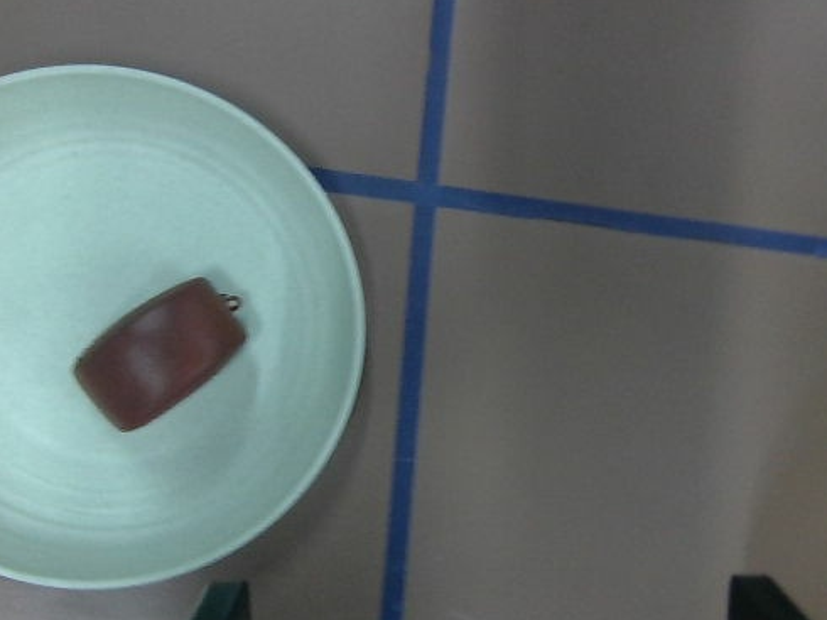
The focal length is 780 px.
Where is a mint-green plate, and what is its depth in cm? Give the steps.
Position in the image: (56, 195)
Edges: (121, 70), (121, 585)
Span in the image = 585 - 70 = 515 px
Real span ≈ 19.8 cm
Depth = focal length · real span / span in the image = 780 · 19.8 / 515 = 30.0 cm
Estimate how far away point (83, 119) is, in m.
0.308
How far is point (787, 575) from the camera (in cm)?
37.6
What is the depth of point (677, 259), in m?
0.366
